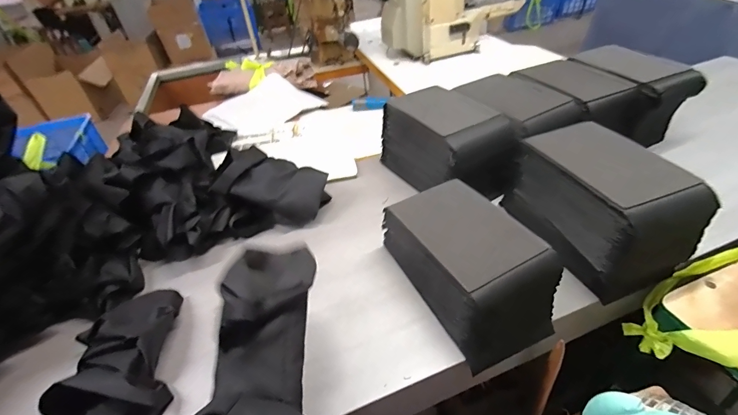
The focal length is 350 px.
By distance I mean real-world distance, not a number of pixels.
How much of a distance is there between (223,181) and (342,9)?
0.85 meters

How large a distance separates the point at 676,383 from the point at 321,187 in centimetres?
121.7

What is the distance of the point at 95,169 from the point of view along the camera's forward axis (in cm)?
68.5

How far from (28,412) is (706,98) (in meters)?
1.75

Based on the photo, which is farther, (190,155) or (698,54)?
(698,54)

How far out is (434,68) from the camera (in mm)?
1306

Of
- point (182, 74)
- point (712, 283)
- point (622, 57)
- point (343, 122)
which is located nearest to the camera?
point (712, 283)

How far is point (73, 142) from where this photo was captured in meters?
1.47

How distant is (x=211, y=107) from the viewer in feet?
4.21

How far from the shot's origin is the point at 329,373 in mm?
533

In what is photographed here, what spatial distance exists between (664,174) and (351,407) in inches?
23.08

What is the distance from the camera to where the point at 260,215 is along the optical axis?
30.33 inches

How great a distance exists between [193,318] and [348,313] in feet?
0.93

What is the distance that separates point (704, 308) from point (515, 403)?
45.1 cm

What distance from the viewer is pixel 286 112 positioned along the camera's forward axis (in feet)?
4.63

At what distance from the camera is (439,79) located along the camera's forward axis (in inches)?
51.78

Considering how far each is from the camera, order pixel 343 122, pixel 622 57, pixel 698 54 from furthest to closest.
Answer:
pixel 698 54 > pixel 343 122 > pixel 622 57

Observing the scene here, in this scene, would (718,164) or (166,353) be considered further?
(718,164)

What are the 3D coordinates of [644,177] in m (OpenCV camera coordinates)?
(0.423, -0.046, 0.533)

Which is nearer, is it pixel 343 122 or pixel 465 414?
pixel 465 414

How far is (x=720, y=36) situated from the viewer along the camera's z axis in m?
1.67

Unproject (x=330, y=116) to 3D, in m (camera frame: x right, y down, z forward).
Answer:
(-0.123, -0.294, 1.136)

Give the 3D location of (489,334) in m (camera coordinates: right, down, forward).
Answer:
(0.179, 0.187, 0.515)
